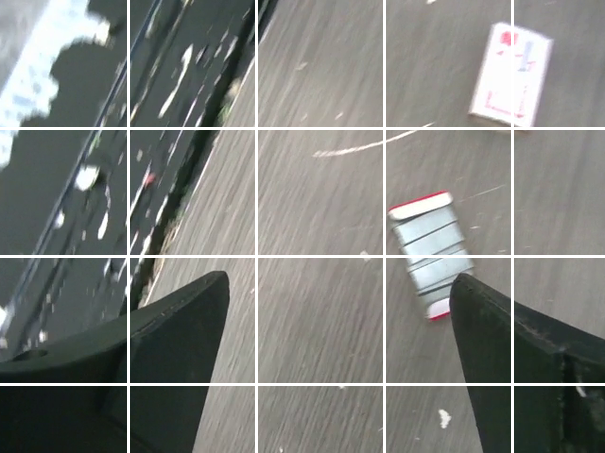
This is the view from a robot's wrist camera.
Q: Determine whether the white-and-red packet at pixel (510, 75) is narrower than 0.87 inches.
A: No.
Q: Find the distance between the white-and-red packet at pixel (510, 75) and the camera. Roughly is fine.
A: 10 inches.
